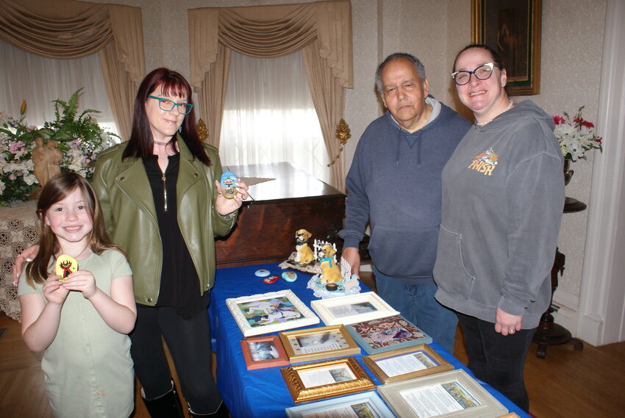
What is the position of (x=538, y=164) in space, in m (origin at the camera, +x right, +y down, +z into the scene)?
(0.71, -0.14, 1.43)

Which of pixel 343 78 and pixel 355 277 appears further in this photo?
pixel 343 78

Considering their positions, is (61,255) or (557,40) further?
(557,40)

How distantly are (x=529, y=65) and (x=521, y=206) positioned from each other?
2.55 m

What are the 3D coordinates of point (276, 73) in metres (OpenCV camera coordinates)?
(-0.44, -1.69, 5.64)

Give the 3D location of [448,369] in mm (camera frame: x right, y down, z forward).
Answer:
(432, 513, 1444)

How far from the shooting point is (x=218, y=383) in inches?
87.0

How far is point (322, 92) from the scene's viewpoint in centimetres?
556

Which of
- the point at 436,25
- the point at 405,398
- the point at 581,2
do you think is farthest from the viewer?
the point at 436,25

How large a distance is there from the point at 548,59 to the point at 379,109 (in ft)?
7.24

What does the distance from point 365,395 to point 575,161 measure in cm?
264

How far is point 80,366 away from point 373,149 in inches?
58.5

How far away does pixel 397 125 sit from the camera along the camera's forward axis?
82.0 inches

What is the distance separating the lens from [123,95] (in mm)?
5125

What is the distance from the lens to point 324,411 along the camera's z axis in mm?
1275

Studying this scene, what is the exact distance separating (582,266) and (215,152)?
2798 mm

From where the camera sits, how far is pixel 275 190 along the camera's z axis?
10.2ft

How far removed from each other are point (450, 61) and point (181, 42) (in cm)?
305

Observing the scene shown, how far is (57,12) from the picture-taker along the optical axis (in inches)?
184

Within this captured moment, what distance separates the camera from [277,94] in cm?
568

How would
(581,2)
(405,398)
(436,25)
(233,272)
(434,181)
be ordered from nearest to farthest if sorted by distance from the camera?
(405,398)
(434,181)
(233,272)
(581,2)
(436,25)

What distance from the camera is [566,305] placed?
3.45 metres

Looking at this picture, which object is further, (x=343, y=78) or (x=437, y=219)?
(x=343, y=78)
